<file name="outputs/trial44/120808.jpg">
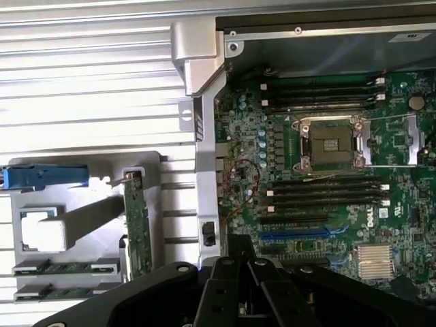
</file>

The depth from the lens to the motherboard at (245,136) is 14 inches.
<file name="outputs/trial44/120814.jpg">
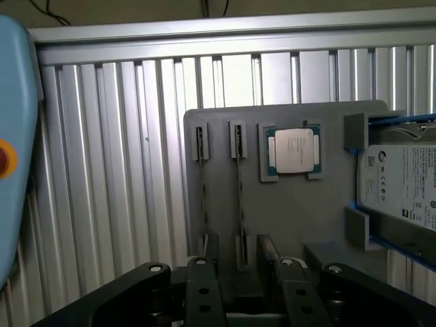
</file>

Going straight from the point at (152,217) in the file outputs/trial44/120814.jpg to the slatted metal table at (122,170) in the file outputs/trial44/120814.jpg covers 2 inches.
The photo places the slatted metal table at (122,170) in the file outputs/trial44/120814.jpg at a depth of 11 inches.
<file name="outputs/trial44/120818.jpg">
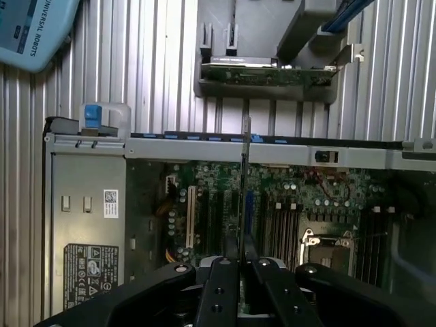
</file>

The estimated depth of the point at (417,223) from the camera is 13 inches.
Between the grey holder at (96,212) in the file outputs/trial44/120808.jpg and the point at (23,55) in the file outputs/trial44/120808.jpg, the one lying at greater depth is the point at (23,55) in the file outputs/trial44/120808.jpg.
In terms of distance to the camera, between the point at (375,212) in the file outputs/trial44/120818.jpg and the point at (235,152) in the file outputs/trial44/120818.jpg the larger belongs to the point at (375,212) in the file outputs/trial44/120818.jpg.
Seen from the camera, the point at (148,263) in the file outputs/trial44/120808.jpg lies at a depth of 14 inches.
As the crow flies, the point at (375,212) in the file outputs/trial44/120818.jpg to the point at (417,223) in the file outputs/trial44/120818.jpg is 2 inches.
